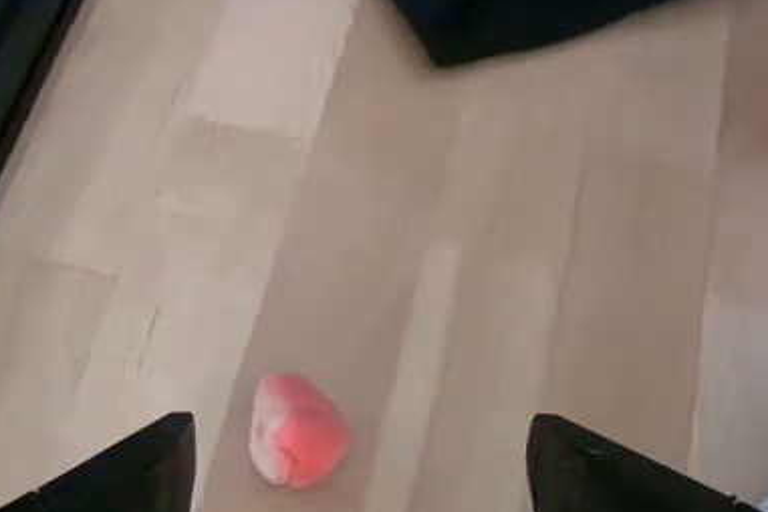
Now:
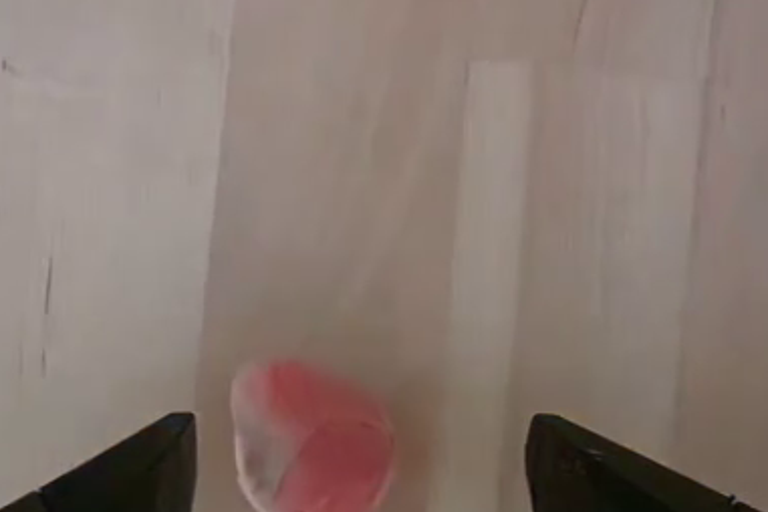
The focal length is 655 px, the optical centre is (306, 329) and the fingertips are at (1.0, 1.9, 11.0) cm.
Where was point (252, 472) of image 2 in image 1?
[260, 435]
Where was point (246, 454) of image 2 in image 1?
[258, 425]
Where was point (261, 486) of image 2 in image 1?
[263, 443]
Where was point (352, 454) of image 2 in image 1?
[325, 428]
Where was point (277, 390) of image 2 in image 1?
[285, 386]
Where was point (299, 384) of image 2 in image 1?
[298, 385]
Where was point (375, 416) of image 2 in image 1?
[343, 416]
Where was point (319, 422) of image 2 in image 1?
[309, 407]
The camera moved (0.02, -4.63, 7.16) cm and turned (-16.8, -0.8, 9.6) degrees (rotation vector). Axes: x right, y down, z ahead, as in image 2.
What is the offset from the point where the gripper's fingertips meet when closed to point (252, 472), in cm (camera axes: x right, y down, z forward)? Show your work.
Match in image 1: (260, 435)
Lens distortion: small
Corrected for the turn = (260, 435) rotated by (16.8, 0.8, -9.6) degrees = (272, 248)
Parallax in y = 248 - 472 = -224 px
Pixels from centre = 248 - 329 = -81 px
Depth = (focal length · move down - pixels from centre · move ahead) / parallax = (655 · (-4.63) - (-81) · 7.16) / (-224) = (-3032.65 - (-579.96)) / (-224) = -2452.69 / (-224) = 10.9 cm
Right of the camera = (x - centre x) · depth / focal length = (252 - 306) · 10.9 / 655 = -0.9 cm
Down from the camera = (y - centre y) · depth / focal length = (472 - 329) · 10.9 / 655 = 2.4 cm
From the fingertips = (right, down, depth) - fingertips = (-0.9, 2.4, 10.9) - (1.0, 1.9, 11.0) = (-1.9, 0.5, -0.1) cm
Between the fingers? yes
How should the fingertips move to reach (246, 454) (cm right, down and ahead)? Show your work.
Match in image 1: (258, 425)
Lens distortion: small
Corrected for the turn = (258, 425) rotated by (16.8, 0.8, -9.6) degrees = (268, 238)
Parallax in y = 238 - 454 = -216 px
Pixels from centre = 238 - 329 = -91 px
Depth = (focal length · move down - pixels from centre · move ahead) / parallax = (655 · (-4.63) - (-91) · 7.16) / (-216) = (-3032.65 - (-651.56)) / (-216) = -2381.09 / (-216) = 11.0 cm
Right of the camera = (x - centre x) · depth / focal length = (246 - 306) · 11.0 / 655 = -1.0 cm
Down from the camera = (y - centre y) · depth / focal length = (454 - 329) · 11.0 / 655 = 2.1 cm
From the fingertips = (right, down, depth) - fingertips = (-1.0, 2.1, 11.0) - (1.0, 1.9, 11.0) = (-2.0, 0.2, 0.0) cm
Between the fingers? maybe
